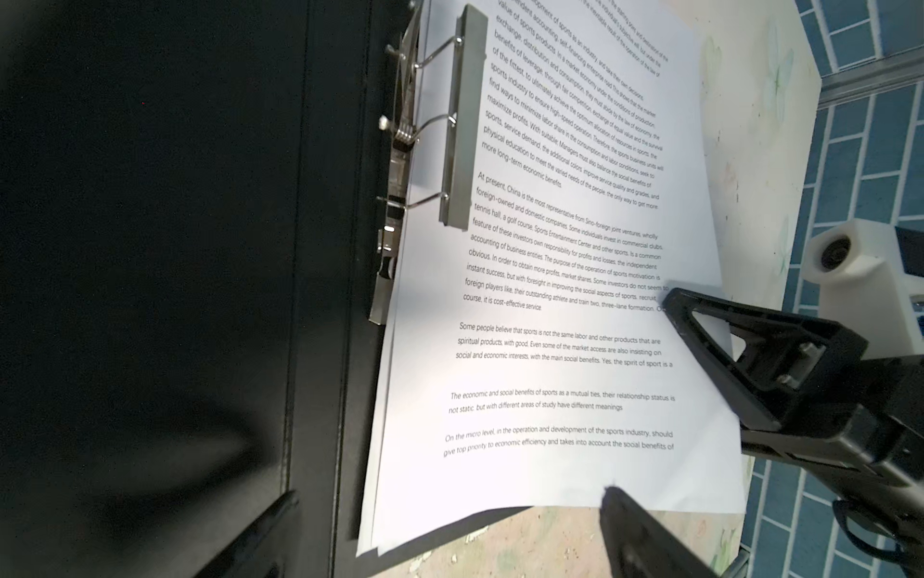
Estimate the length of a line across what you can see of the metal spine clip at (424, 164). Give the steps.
Actual span ≈ 3.2 cm
Endpoints: (389, 161), (473, 169)
Span in the image = √((473 − 389)² + (169 − 161)²) = 84 px
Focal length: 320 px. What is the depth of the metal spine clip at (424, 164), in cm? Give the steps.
Depth = focal length × actual span / span in the image = 320 × 3.2 / 84 = 12.2 cm
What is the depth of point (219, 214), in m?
0.094
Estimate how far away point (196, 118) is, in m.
0.088
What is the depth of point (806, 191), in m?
0.549
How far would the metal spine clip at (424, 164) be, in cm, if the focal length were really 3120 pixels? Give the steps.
Depth = focal length × actual span / span in the image = 3120 × 3.2 / 84 = 118.9 cm
